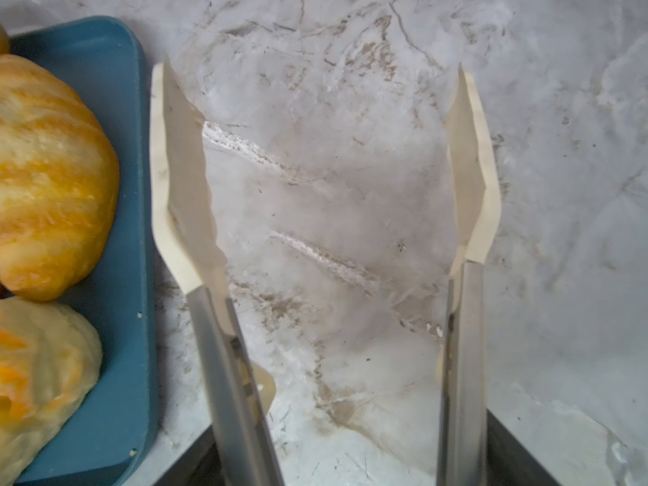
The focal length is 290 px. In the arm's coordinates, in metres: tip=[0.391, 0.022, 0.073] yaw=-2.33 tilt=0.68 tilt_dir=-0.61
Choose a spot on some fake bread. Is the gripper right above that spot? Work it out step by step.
Fake bread: pixel (34, 176)
Spot straight below the gripper: (366, 379)
Error right in the image ≈ -0.159 m
Error up in the image ≈ 0.095 m
Image right, in the arm's axes = (cos(yaw), sin(yaw)) = (cos(-2.33), sin(-2.33)) = (-0.688, -0.725)
Image up, in the arm's axes = (-sin(yaw), cos(yaw)) = (0.725, -0.688)
Move = error right × image right + error up × image up = -0.159 × (-0.688, -0.725) + 0.095 × (0.725, -0.688) = (0.178, 0.050) m
Goal = tip + move = (0.391, 0.022) + (0.178, 0.050) = (0.569, 0.072) m
Distance to move = √(0.178² + 0.050²) = 0.185 m
Lined up (within 0.02 m)? 0.185 ≥ 0.02, so no
